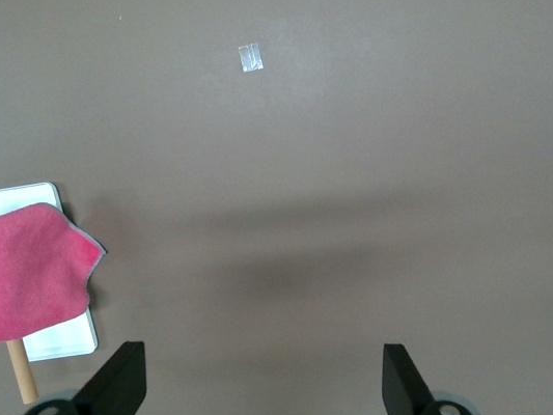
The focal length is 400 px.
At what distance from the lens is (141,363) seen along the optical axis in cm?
14.8

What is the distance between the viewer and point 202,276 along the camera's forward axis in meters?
0.545

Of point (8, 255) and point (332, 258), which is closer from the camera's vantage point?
point (8, 255)

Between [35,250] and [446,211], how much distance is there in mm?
503

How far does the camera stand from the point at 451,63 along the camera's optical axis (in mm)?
468

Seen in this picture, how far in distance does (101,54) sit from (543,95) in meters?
0.540

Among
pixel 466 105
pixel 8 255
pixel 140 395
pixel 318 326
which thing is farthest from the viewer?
pixel 318 326

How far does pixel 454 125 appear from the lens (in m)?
0.483

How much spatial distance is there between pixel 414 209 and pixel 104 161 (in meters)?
0.401

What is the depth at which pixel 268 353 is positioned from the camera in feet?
1.849

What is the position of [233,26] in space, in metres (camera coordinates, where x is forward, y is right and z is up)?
(0.474, -0.050, 0.215)

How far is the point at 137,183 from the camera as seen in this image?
0.523 m

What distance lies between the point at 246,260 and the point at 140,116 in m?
0.227

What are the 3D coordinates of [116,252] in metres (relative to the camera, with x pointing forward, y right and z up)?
(0.546, -0.213, -0.060)

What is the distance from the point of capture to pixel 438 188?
501 mm

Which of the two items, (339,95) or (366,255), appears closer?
(339,95)

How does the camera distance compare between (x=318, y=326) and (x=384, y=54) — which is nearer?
(x=384, y=54)

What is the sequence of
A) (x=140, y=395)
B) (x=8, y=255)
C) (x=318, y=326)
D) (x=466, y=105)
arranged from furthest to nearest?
(x=318, y=326)
(x=466, y=105)
(x=8, y=255)
(x=140, y=395)

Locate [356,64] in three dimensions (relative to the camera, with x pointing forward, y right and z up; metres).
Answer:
(0.475, 0.096, 0.171)

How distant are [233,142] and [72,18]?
24.3 cm

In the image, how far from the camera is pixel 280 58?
18.85 inches

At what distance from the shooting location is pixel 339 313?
545 mm

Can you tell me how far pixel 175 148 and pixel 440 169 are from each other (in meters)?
0.334
